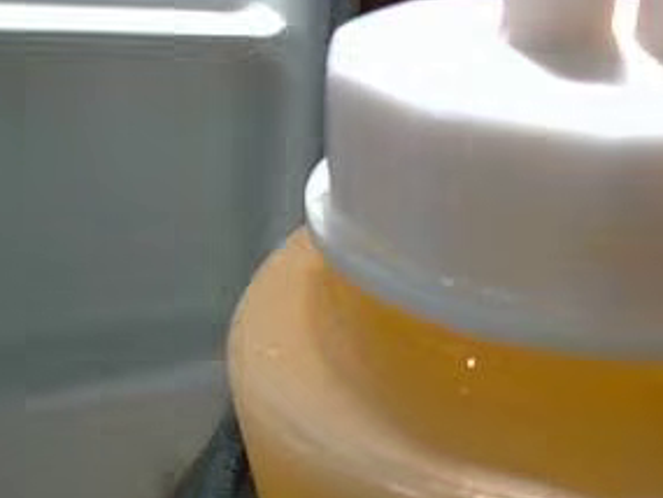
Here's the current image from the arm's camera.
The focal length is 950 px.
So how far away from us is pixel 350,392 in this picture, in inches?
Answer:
It's 2.4 in away.
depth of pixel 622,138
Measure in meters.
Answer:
The camera is 0.061 m from pixel 622,138.
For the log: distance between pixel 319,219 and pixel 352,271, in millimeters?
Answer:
5 mm or so.
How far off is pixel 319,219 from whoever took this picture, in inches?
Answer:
Depth: 2.7 in.
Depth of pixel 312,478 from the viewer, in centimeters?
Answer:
I'd say 6.1 cm.
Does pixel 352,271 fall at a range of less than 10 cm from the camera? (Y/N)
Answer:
Y
